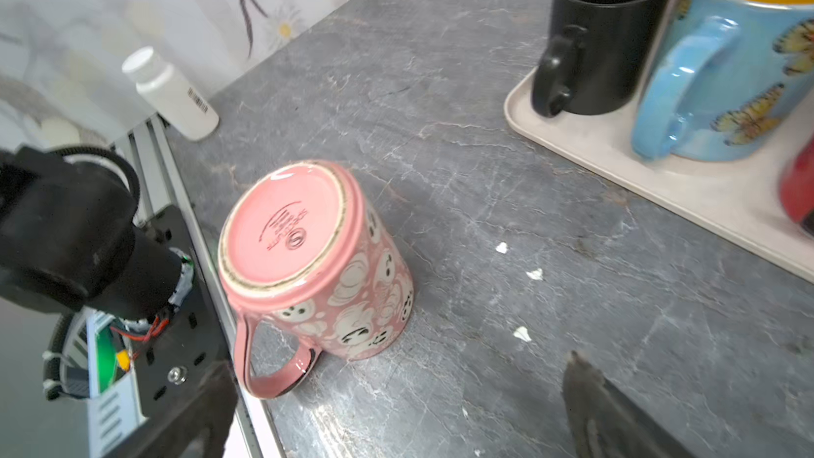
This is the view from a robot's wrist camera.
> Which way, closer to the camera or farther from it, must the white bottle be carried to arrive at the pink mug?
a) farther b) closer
b) closer
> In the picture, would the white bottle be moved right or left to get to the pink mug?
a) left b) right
b) right
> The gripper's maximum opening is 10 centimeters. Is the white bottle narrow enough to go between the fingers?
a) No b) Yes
b) Yes
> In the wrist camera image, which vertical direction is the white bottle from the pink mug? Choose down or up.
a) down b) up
b) up
